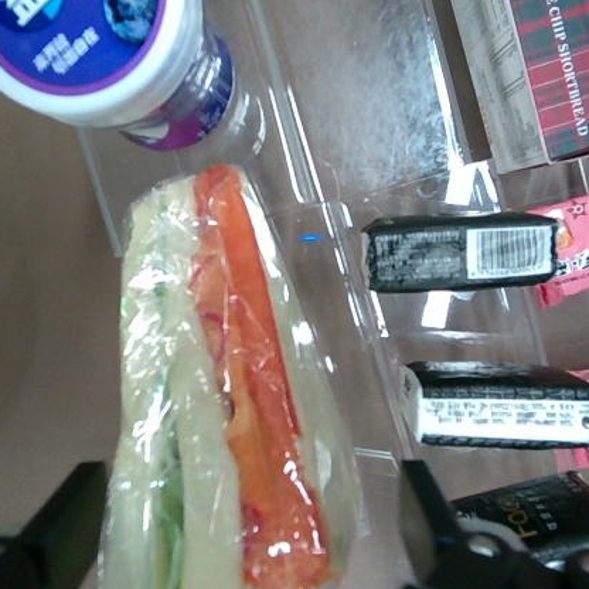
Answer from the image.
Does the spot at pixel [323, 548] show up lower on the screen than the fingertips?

Yes.

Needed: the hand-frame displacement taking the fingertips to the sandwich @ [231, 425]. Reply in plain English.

To get to the sandwich @ [231, 425]: 5mm left, 20mm up and 17mm back.

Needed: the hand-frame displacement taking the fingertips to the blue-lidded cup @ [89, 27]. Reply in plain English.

To get to the blue-lidded cup @ [89, 27]: 35mm left, 114mm up and 21mm back.

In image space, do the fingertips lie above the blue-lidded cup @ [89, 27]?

No.

